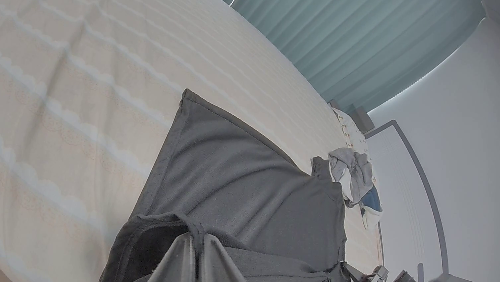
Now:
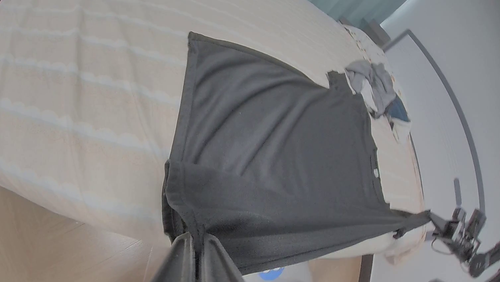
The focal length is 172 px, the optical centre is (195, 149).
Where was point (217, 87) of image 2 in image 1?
[198, 162]
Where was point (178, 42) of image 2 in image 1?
[170, 97]
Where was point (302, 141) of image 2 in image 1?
[275, 236]
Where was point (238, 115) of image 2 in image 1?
[213, 202]
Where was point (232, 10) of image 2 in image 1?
[236, 75]
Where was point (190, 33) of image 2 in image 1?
[187, 91]
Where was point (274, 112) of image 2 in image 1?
[253, 202]
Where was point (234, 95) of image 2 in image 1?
[214, 176]
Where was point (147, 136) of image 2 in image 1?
[97, 208]
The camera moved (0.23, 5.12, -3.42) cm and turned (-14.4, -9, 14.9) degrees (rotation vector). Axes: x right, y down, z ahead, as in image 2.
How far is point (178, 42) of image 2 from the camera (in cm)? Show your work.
In image 1: (170, 97)
Lens distortion: too large to triangulate
Estimated depth ≈ 27.6 cm
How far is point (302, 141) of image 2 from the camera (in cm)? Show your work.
In image 1: (275, 236)
Lens distortion: too large to triangulate
Estimated depth ≈ 28.3 cm
